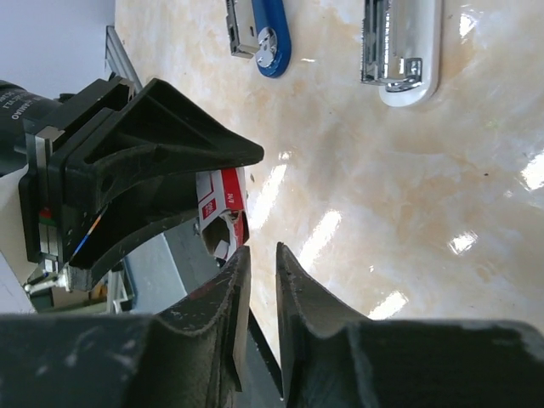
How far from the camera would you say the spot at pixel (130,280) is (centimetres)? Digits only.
80.8
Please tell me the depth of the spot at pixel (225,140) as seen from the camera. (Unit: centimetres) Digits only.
20.5
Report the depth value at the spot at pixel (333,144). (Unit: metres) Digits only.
0.220
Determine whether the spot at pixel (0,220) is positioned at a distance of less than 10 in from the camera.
Yes.
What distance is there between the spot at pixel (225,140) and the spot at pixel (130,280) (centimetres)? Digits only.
71.5
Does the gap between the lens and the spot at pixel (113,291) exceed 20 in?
Yes.
